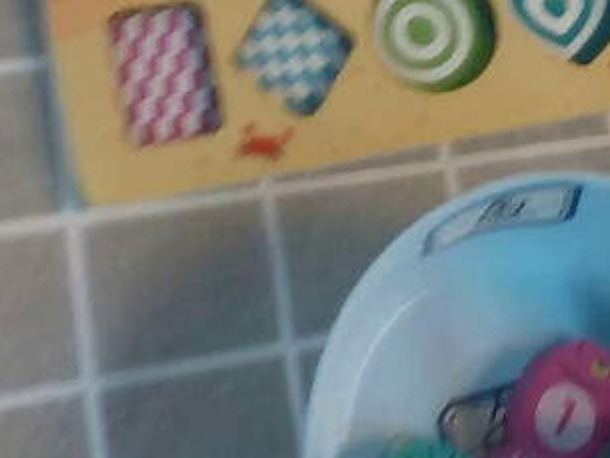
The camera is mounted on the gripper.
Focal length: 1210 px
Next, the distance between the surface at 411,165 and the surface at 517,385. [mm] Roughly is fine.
Going straight from the surface at 411,165 to the surface at 517,385 covers 63 mm.

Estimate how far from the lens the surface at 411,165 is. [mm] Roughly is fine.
The distance from the camera to the surface at 411,165 is 321 mm.

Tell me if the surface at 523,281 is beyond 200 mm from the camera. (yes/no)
Yes.

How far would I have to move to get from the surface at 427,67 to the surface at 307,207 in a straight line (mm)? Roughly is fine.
The straight-line distance between the surface at 427,67 and the surface at 307,207 is 50 mm.

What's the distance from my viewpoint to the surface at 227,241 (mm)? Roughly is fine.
The distance between the lens and the surface at 227,241 is 314 mm.

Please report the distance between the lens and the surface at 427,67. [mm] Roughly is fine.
The camera sees the surface at 427,67 at a depth of 324 mm.

